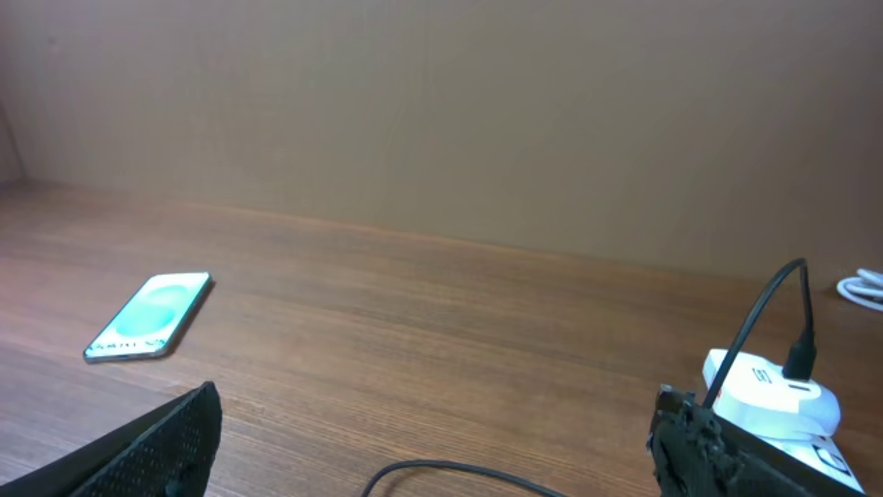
> The phone: how far in front of the fingers, along the direction the hand points?
roughly 26.4 centimeters
> what sideways move puts the gripper in line with the phone?
27.5 centimeters left
> How far do I need to slide sideways to line up with the white adapter @ 780,407?
22.1 centimeters right
